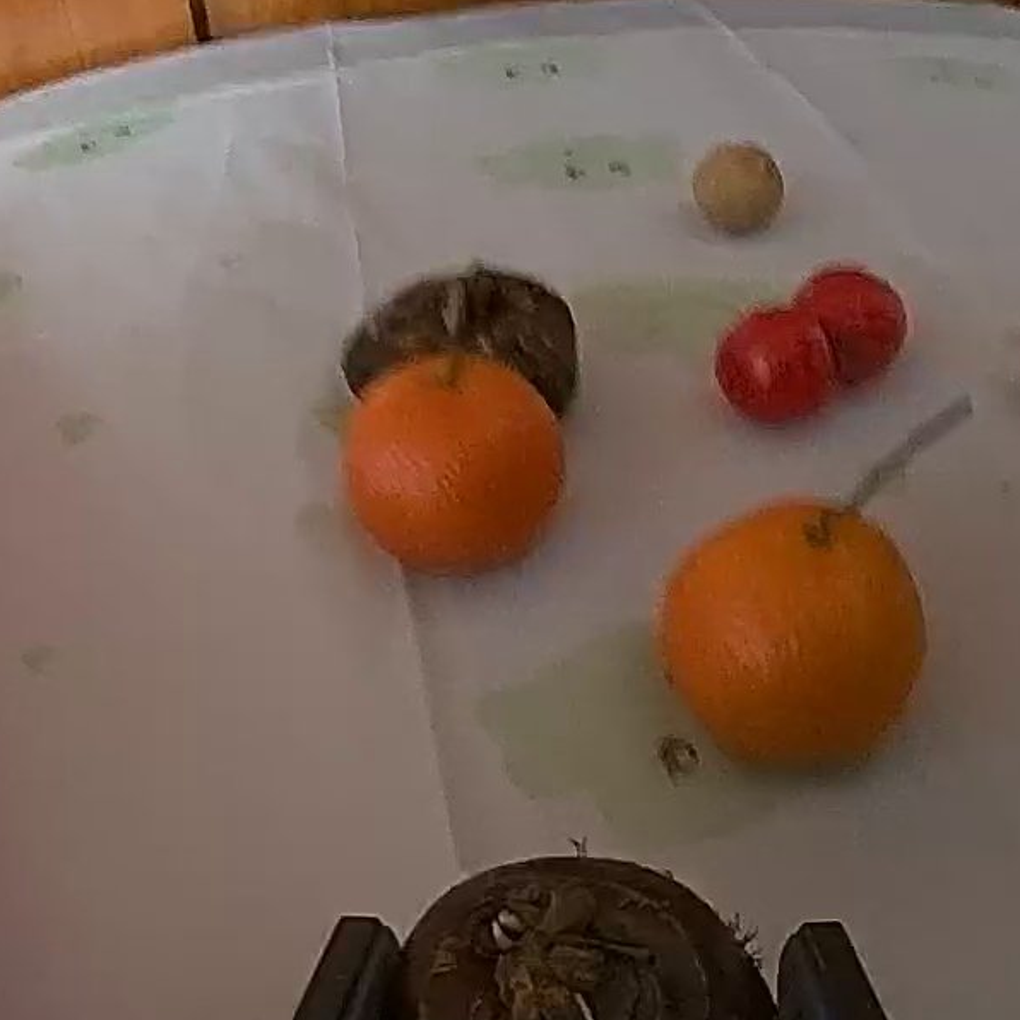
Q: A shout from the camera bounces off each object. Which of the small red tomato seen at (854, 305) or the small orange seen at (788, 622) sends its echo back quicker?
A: the small orange
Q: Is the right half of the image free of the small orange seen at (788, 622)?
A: no
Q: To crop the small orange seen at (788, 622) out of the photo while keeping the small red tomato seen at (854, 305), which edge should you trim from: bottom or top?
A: bottom
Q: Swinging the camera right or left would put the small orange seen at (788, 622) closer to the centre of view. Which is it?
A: right
